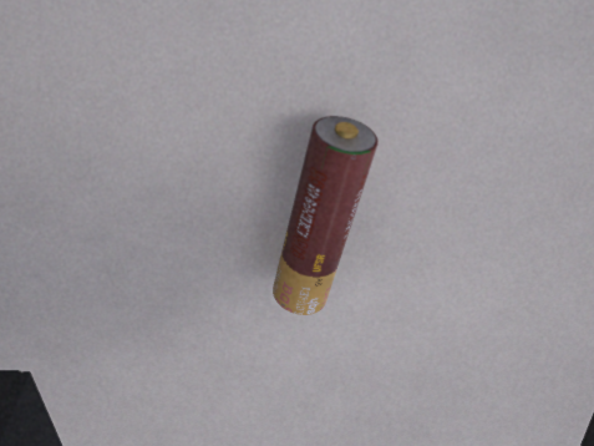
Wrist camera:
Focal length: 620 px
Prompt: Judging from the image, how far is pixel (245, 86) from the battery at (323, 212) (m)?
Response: 0.031 metres

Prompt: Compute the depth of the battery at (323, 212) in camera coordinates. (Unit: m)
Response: 0.134 metres

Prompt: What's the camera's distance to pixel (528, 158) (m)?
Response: 0.148 metres

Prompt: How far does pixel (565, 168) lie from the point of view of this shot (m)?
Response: 0.151 metres

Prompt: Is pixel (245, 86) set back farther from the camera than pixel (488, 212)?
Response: no

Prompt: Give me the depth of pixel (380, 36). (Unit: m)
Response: 0.123 metres

